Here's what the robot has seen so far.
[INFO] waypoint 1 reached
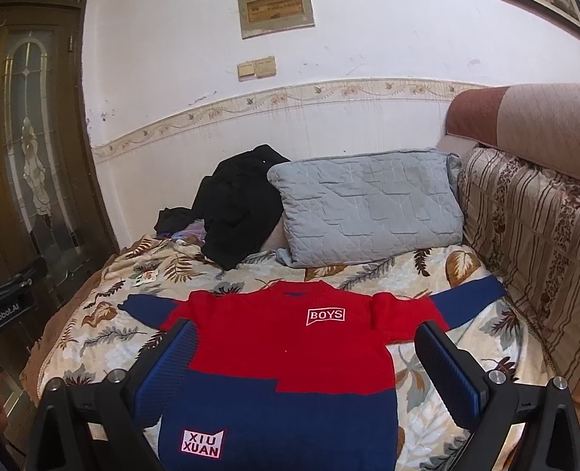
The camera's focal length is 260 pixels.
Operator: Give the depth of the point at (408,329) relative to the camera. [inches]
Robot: about 18.4 inches
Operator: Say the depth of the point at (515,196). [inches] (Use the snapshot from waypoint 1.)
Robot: about 17.5 inches
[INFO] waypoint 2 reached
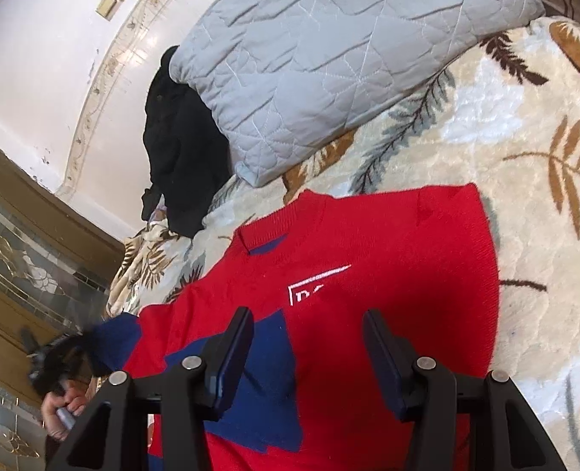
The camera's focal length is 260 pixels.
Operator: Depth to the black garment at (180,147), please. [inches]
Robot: about 19.5 inches
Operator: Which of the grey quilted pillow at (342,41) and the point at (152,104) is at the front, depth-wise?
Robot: the grey quilted pillow at (342,41)
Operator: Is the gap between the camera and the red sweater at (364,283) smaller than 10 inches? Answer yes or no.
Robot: yes
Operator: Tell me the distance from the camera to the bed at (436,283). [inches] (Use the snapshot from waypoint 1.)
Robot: about 22.9 inches
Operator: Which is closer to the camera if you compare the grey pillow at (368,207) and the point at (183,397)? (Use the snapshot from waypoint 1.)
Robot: the point at (183,397)
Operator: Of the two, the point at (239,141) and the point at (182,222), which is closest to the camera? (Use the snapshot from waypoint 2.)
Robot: the point at (239,141)
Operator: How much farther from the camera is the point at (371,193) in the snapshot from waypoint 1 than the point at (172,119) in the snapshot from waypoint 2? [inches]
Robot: 8.7 inches
